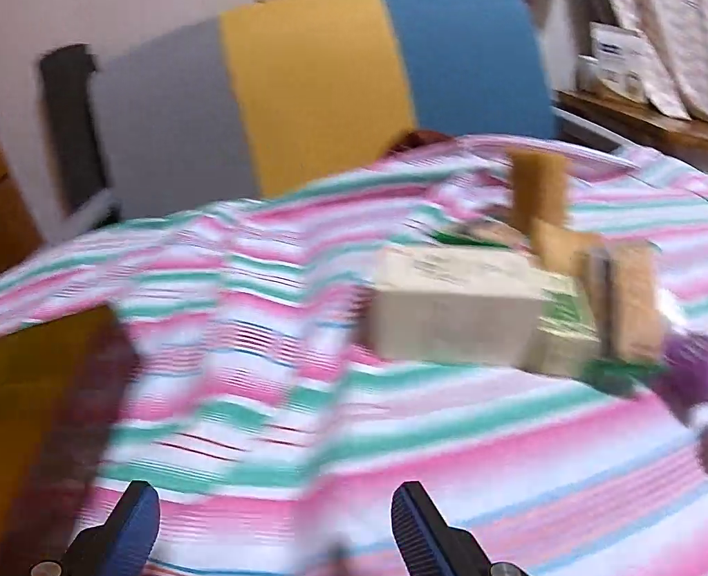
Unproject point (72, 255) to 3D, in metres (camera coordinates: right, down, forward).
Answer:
(-0.368, -0.059, 0.478)

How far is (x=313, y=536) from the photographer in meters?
0.16

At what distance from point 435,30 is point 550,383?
922 millimetres

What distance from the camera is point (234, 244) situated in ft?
1.26

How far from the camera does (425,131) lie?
71.9 centimetres

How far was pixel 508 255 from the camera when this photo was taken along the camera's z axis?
0.805 ft

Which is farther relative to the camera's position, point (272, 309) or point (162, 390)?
point (272, 309)

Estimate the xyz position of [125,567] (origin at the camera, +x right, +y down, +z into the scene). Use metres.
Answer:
(-0.047, 0.058, 0.066)

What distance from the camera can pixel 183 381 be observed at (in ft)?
0.83

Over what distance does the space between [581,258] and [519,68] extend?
2.760 feet

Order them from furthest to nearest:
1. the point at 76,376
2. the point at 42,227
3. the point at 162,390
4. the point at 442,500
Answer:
1. the point at 42,227
2. the point at 162,390
3. the point at 76,376
4. the point at 442,500

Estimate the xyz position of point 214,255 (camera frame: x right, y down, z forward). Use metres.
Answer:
(-0.133, -0.034, 0.398)

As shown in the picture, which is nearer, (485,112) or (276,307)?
(276,307)

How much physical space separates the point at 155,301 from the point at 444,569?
331 millimetres

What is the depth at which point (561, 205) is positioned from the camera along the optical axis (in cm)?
36.2

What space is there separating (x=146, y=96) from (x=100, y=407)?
92.7 cm

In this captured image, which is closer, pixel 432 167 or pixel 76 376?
pixel 76 376

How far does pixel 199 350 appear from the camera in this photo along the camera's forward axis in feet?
0.91

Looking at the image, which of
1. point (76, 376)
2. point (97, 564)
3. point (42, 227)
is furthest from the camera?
point (42, 227)

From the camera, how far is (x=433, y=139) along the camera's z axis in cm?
69.7

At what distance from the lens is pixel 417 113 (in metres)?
0.92

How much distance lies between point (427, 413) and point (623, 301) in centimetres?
14.4

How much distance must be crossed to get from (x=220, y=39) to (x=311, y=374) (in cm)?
92.7
